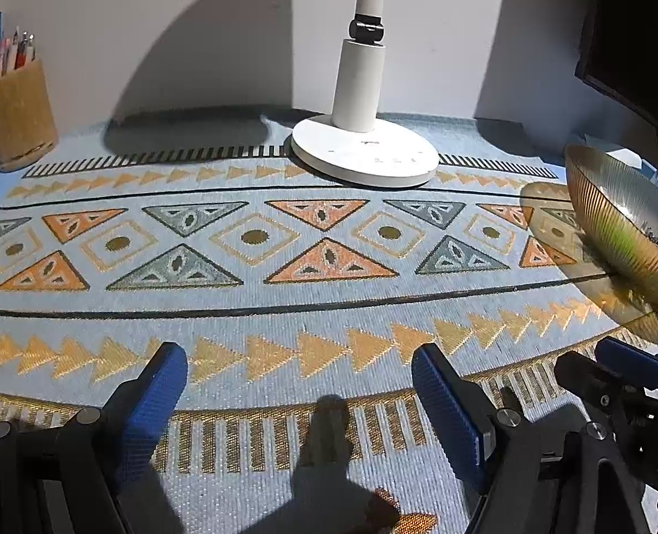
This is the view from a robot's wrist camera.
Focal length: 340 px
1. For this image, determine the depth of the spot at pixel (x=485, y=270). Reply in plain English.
The estimated depth of the spot at pixel (x=485, y=270) from the camera is 23.8 centimetres.
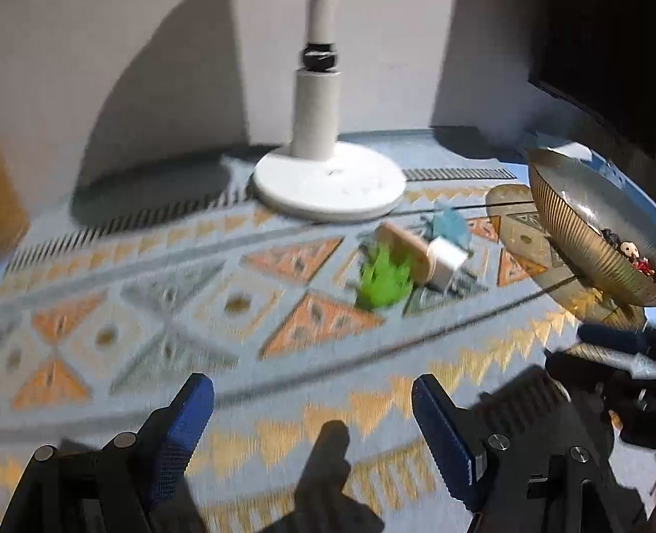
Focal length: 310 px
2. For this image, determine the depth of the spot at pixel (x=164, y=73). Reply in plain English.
The estimated depth of the spot at pixel (x=164, y=73) from the camera is 26.1 centimetres.
